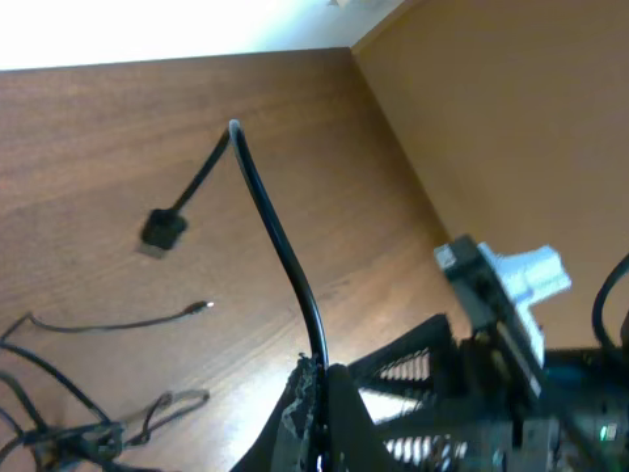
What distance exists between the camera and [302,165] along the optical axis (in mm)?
728

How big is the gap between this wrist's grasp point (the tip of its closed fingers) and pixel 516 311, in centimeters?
15.0

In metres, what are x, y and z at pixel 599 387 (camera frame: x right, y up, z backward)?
(0.143, -0.076, -0.206)

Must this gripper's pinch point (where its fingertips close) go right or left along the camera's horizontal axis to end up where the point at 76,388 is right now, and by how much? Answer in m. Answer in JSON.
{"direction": "left", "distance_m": 0.231}

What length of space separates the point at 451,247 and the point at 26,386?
39.2 centimetres

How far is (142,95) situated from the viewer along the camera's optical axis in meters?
0.570

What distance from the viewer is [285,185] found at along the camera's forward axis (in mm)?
686

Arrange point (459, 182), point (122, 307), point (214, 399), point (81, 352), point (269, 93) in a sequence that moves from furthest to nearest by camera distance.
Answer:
point (459, 182) > point (269, 93) > point (214, 399) > point (122, 307) > point (81, 352)

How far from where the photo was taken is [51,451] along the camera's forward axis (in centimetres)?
38.5

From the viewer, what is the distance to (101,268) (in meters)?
0.465

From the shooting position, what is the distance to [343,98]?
87.8cm

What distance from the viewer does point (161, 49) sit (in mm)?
589

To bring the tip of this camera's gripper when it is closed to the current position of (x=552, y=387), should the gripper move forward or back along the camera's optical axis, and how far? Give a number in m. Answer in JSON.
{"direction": "forward", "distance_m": 0.111}

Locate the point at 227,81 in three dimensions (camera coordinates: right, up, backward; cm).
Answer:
(-13.8, 24.5, -68.1)

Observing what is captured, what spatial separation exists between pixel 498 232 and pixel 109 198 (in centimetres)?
74.0

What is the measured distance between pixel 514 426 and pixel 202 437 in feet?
1.246

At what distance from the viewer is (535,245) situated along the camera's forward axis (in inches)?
33.59

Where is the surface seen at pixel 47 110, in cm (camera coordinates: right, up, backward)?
(-29.9, 14.0, -48.4)

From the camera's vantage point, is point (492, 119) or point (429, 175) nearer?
point (492, 119)

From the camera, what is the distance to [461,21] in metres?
0.800

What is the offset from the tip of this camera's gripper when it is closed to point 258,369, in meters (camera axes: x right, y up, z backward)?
(-0.073, -0.136, -0.451)

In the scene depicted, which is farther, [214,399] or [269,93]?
[269,93]

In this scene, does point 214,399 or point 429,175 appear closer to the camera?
point 214,399

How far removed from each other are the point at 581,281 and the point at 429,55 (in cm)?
54.7

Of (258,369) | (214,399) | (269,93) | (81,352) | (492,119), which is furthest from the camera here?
(492,119)

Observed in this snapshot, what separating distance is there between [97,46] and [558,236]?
32.76 inches

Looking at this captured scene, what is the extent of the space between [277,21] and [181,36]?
0.557ft
